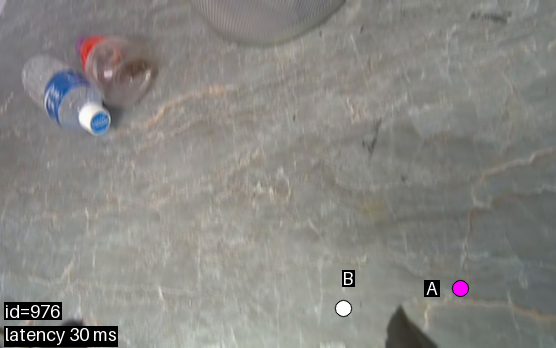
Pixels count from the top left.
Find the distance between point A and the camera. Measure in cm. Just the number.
27.2
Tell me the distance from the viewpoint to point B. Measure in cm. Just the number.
29.3
